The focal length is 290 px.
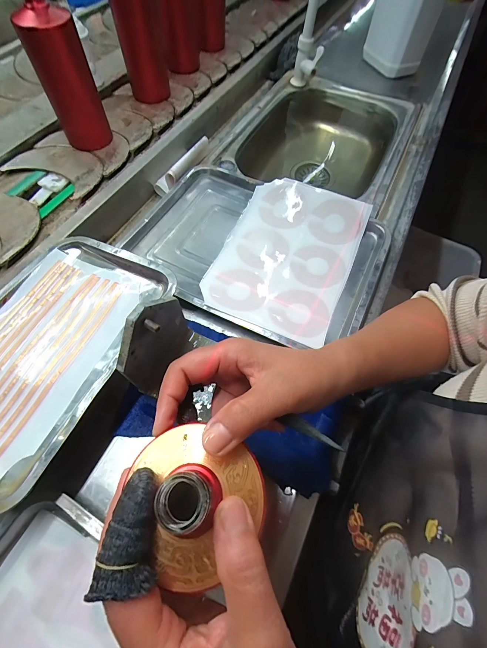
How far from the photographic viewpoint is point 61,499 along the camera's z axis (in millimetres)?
293

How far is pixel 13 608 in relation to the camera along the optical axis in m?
0.268

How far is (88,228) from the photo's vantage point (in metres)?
0.465

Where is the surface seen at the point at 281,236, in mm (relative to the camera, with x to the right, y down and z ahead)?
(63, -148, 492)

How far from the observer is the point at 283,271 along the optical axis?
455 millimetres

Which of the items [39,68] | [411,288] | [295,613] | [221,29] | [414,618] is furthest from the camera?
[411,288]

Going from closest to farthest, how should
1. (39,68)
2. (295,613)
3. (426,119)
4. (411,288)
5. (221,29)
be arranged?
(295,613) → (39,68) → (426,119) → (221,29) → (411,288)

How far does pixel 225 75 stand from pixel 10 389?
0.805 m

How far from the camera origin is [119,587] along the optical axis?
0.129 meters

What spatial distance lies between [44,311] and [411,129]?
79.5 cm

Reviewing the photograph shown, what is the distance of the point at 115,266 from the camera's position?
0.405 metres

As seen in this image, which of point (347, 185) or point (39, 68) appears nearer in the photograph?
point (39, 68)

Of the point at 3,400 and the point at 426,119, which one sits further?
the point at 426,119

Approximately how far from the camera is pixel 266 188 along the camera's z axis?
20.96 inches

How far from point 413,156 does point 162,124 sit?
0.527 m

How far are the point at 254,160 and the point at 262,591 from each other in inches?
32.31

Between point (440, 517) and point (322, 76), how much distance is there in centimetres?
95.4

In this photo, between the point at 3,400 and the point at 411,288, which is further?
the point at 411,288

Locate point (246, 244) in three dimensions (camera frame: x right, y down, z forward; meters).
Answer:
(0.005, -0.135, 0.491)

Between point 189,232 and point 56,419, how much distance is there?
341 mm

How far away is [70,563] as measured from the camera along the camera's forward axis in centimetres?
28.4

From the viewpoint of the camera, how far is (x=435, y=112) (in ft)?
2.273

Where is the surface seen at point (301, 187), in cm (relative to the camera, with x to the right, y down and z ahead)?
(10.3, -24.1, 51.5)
